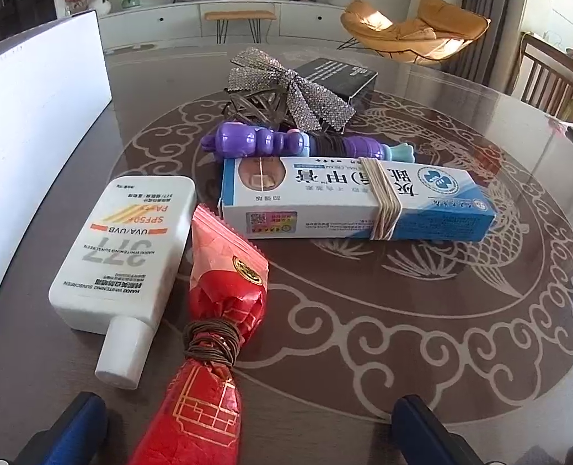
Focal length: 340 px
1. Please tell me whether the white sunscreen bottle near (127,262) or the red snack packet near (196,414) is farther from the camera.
the white sunscreen bottle
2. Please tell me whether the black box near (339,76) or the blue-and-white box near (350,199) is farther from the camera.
the black box
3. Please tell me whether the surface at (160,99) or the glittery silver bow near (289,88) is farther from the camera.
the surface at (160,99)
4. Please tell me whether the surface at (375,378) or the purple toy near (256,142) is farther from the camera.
the purple toy near (256,142)
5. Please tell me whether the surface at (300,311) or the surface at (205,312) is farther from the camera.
the surface at (300,311)
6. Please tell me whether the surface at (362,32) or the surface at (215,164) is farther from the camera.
the surface at (362,32)
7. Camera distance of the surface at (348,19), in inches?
67.7 in
